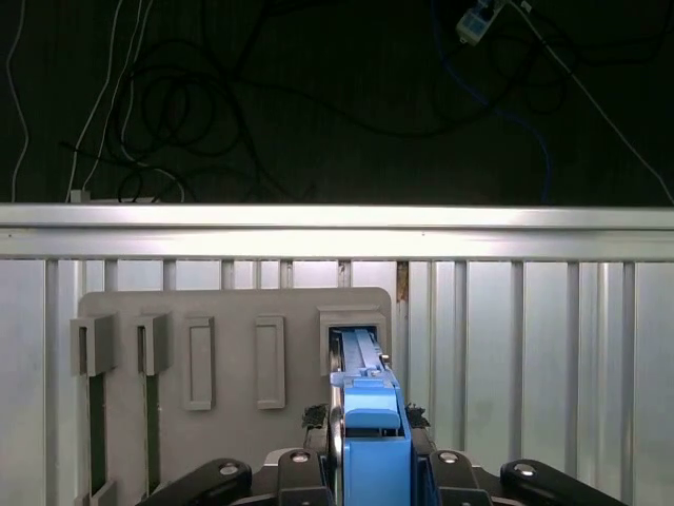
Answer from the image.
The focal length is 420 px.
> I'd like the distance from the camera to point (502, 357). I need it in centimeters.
The depth is 28.9 cm.
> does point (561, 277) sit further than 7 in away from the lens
yes
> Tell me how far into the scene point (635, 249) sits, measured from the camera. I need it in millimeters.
I'd say 289 mm.
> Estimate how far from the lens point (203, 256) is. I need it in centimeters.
Close to 28.3 cm.
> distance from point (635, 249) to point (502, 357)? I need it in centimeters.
About 12.1 cm.
